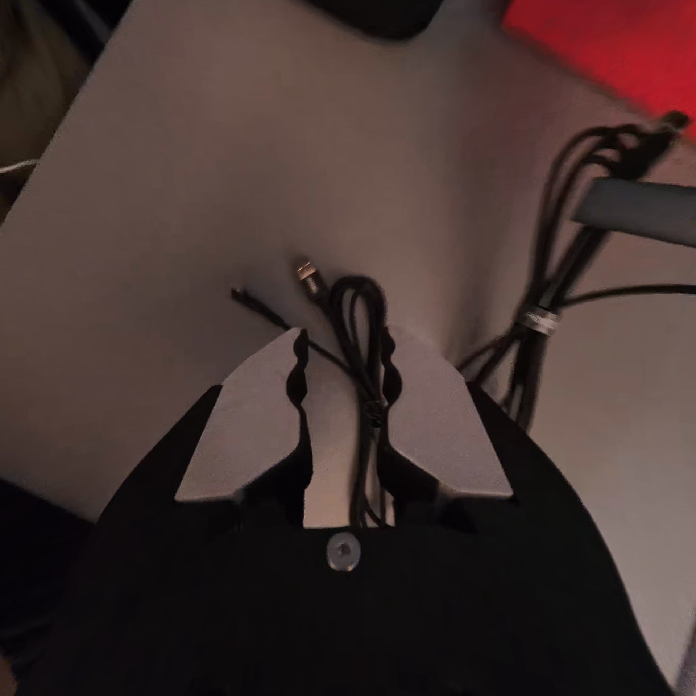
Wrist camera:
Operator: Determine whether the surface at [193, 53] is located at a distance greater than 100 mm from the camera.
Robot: yes
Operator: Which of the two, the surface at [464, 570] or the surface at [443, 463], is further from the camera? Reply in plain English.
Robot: Looking at the surface at [464, 570] and the surface at [443, 463], the one further back is the surface at [443, 463].
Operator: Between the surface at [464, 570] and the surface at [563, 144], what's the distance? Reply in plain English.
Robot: From the surface at [464, 570] to the surface at [563, 144] it is 322 mm.
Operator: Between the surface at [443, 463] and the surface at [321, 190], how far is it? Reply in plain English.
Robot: In the real scene, the surface at [321, 190] and the surface at [443, 463] are separated by 207 mm, point to point.
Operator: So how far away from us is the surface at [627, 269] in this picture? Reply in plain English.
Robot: The distance between the camera and the surface at [627, 269] comes out to 242 mm.
